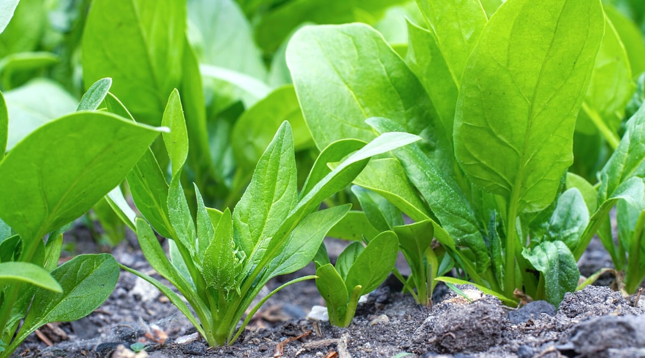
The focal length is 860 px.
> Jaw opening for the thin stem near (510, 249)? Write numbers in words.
Four millimetres
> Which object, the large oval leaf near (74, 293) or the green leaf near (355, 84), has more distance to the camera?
The green leaf
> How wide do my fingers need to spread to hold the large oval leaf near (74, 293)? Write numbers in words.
Twenty-five millimetres
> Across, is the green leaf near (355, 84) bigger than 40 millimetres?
Yes
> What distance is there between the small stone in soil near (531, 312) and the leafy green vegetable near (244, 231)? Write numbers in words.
One hundred thirty-six millimetres
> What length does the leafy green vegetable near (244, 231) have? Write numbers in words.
One hundred forty millimetres
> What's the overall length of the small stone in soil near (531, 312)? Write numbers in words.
Twenty-one millimetres
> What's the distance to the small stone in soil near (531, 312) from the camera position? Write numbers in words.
Three hundred ninety millimetres
